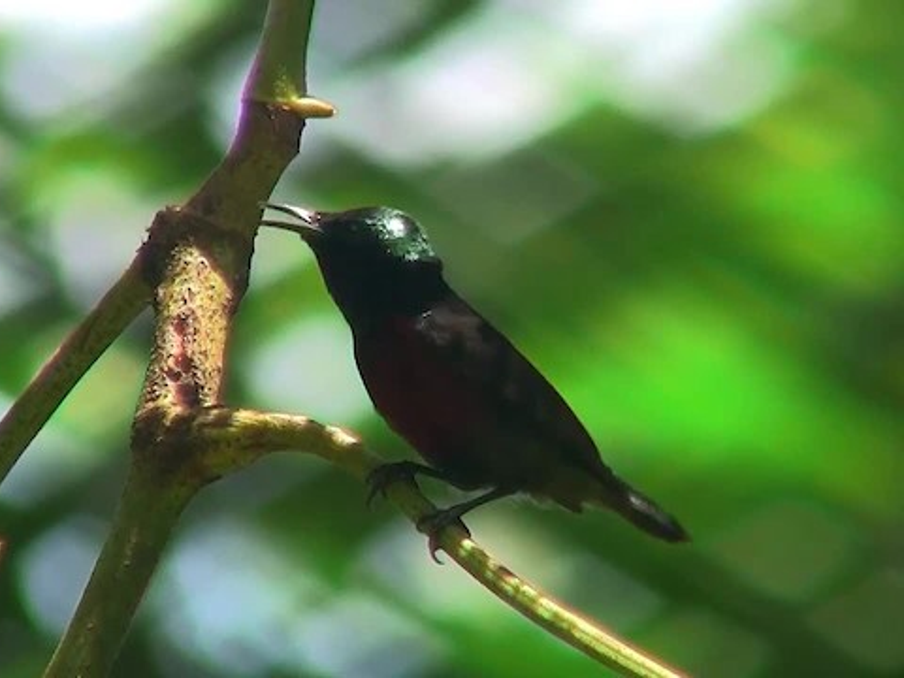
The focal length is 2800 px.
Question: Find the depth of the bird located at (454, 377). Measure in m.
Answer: 0.518

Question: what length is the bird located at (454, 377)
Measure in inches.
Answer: 3.8

